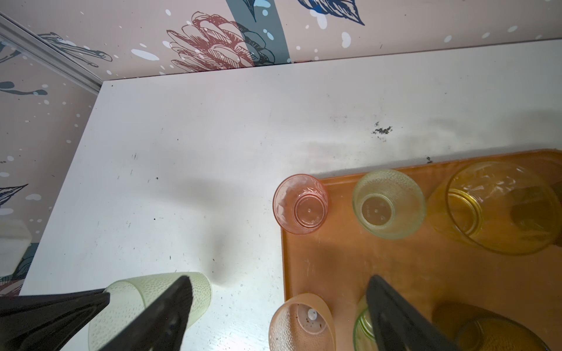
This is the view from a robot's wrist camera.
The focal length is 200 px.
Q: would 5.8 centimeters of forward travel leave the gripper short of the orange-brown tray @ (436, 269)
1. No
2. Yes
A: 2
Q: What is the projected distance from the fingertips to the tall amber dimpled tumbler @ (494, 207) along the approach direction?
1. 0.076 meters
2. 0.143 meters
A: 2
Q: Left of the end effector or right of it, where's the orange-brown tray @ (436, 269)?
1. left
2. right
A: 2
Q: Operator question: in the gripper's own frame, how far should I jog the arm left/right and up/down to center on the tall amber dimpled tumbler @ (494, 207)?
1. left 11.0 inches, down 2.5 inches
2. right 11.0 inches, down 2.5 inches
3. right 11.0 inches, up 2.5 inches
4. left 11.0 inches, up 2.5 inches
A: 2
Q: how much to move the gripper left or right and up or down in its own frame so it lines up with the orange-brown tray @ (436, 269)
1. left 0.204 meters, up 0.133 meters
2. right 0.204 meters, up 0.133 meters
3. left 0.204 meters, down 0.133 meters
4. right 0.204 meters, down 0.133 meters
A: 4
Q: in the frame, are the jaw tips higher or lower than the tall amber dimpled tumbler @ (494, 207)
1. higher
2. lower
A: 2
